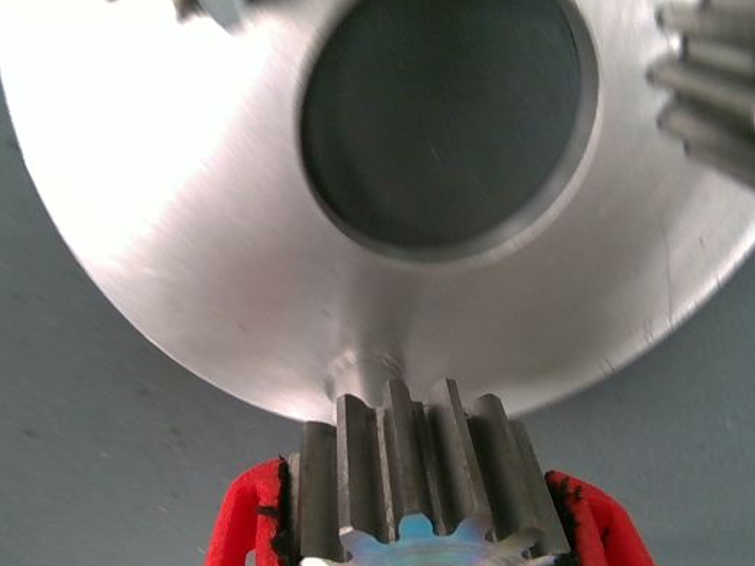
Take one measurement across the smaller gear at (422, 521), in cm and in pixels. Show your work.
True span ≈ 3.6 cm
Edges: (293, 523), (558, 520)
Span in pixels = √((558 - 293)² + (523 - 520)²) = 265 px
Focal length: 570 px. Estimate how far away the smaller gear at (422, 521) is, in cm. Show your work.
Distance = focal length · true span / span in pixels = 570 · 3.6 / 265 = 7.7 cm
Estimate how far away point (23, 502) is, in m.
0.15
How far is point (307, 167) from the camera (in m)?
0.09
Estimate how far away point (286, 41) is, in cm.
8.2
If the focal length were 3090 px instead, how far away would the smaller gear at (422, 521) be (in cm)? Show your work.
Distance = focal length · true span / span in pixels = 3090 · 3.6 / 265 = 42.0 cm
